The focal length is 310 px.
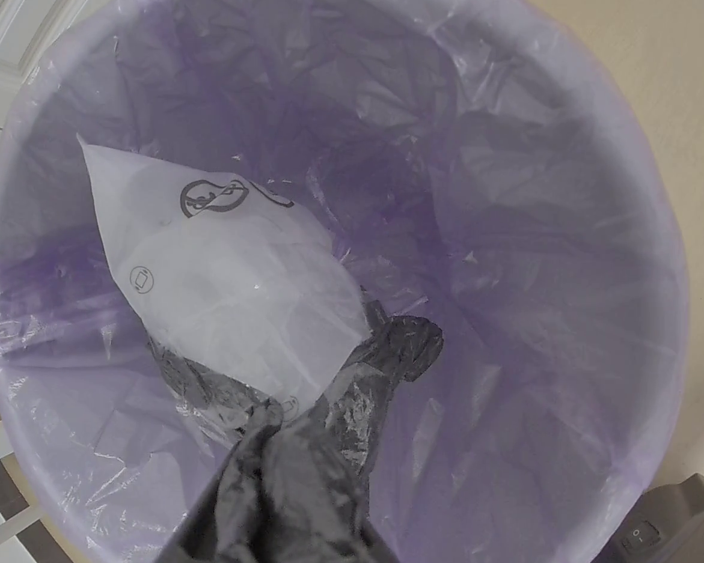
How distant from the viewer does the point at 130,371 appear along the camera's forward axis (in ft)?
0.421

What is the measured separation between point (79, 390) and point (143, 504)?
63 millimetres

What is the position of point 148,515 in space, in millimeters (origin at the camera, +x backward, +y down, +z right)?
(-99, 108, -84)

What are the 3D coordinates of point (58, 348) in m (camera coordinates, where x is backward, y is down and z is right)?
(-0.100, 0.033, -0.132)

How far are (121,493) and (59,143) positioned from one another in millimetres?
152

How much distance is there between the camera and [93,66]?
0.204 feet

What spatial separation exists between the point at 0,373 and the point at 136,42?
0.146 m

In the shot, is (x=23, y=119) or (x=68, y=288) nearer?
(x=23, y=119)

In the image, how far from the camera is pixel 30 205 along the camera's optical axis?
0.076m

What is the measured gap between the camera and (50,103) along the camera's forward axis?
6.1 cm

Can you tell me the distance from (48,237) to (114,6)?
0.096 metres

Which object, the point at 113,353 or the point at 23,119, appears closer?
the point at 23,119

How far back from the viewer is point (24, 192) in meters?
0.071

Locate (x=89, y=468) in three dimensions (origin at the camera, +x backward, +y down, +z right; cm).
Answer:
(-9.4, 8.8, -11.2)

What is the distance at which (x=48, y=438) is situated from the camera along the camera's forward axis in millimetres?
85

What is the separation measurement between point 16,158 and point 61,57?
4.1cm

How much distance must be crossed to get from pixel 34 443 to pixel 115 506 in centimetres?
4.7

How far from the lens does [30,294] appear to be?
8.8 cm

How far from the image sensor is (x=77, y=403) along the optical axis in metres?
0.102

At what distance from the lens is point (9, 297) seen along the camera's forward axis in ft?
0.261
